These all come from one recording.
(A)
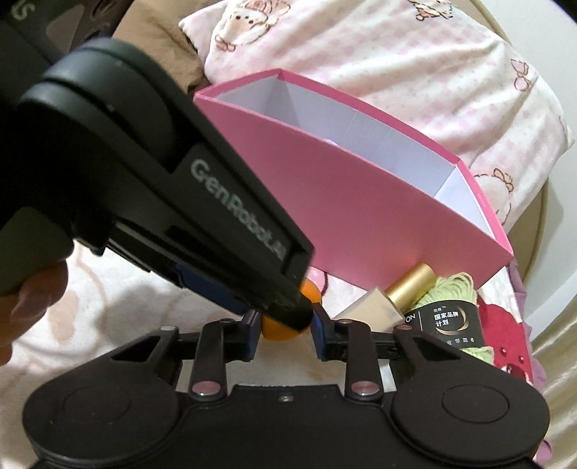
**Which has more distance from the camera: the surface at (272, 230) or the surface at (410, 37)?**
the surface at (410, 37)

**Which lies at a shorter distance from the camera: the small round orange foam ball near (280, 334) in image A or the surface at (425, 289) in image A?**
the small round orange foam ball near (280, 334) in image A

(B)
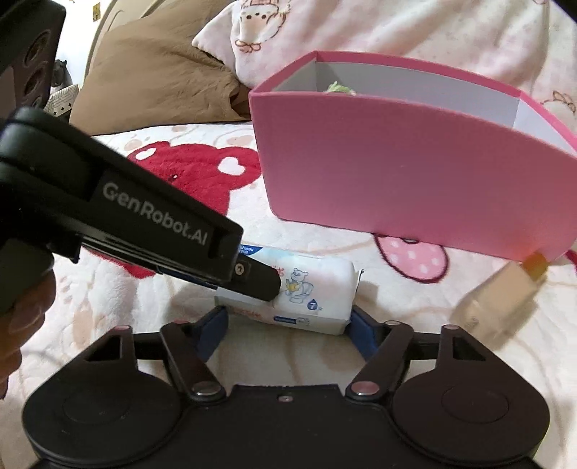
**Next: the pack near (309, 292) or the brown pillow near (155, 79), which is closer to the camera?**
the pack

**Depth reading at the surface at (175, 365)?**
3 in

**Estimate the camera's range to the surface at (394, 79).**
10 in

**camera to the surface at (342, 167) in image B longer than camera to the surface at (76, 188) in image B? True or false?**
true

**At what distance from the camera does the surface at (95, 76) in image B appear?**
17 in

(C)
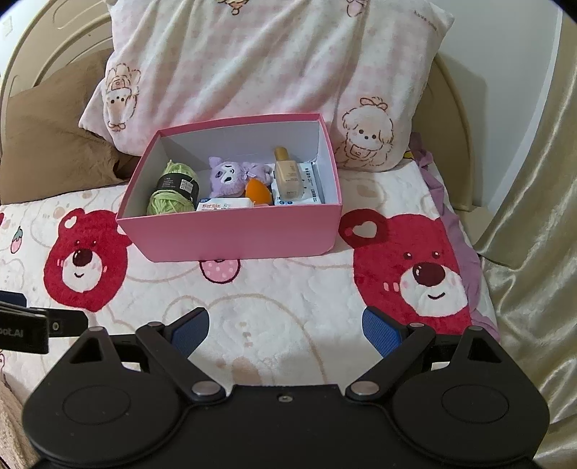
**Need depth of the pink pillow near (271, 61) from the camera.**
14 in

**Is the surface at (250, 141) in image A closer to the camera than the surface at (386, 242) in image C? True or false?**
true

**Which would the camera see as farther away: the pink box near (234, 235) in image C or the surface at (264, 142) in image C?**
the surface at (264, 142) in image C

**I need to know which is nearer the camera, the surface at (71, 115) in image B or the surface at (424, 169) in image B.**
the surface at (424, 169) in image B

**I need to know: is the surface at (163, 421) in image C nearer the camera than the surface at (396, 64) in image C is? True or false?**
true

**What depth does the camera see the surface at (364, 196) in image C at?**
17 in

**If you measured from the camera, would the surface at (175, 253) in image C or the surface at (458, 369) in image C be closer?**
the surface at (458, 369) in image C

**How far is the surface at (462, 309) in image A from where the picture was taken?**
6 in

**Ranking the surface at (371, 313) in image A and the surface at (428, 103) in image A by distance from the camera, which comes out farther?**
the surface at (428, 103) in image A

